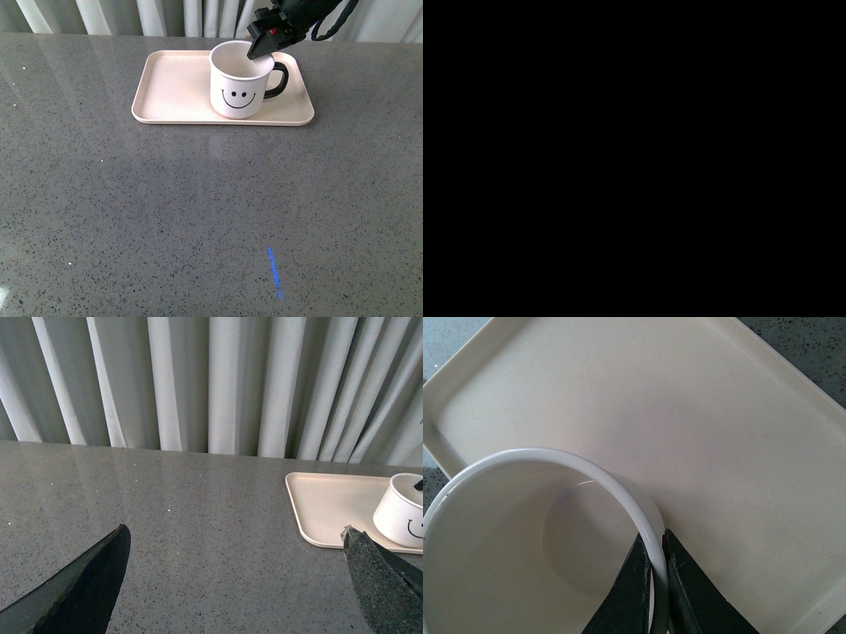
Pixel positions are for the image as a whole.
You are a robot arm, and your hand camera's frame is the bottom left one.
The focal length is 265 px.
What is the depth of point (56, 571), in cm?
36.8
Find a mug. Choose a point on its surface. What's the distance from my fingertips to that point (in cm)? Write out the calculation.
Where the fingertips would meet: at (234, 534), depth ≈ 10.2 cm
Mug: at (403, 511), depth ≈ 39.5 cm
Ahead = object depth − fingertip depth = 39.5 − 10.2 = 29.3 cm
Right of the fingertips ≈ 28.3 cm
Down from the fingertips ≈ 2.7 cm
Straight-line distance = √(ahead² + right² + down²) = √(29.3² + 28.3² + 2.7²) = 40.8 cm
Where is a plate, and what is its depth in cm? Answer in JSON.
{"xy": [327, 508], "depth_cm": 50.2}
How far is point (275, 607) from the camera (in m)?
0.328
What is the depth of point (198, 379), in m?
0.625
